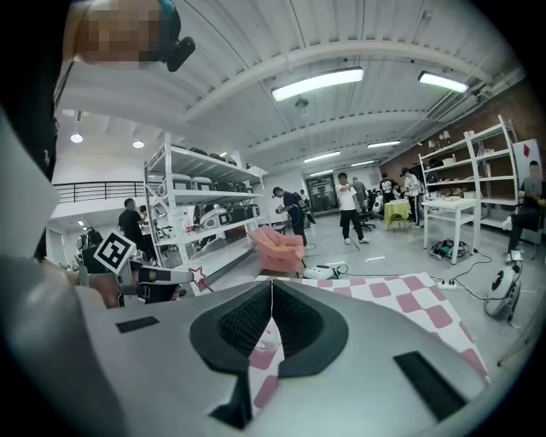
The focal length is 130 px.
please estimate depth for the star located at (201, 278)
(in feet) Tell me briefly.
That's 0.8 ft.
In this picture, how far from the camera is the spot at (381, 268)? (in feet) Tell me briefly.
I'd estimate 4.8 ft.
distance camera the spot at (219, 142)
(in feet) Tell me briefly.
9.1 ft from the camera.
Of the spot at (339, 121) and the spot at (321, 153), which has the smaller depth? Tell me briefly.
The closer one is the spot at (339, 121).
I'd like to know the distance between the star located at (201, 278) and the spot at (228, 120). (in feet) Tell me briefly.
I get 9.1 ft.
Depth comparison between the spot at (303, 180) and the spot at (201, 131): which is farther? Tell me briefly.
The spot at (303, 180) is more distant.
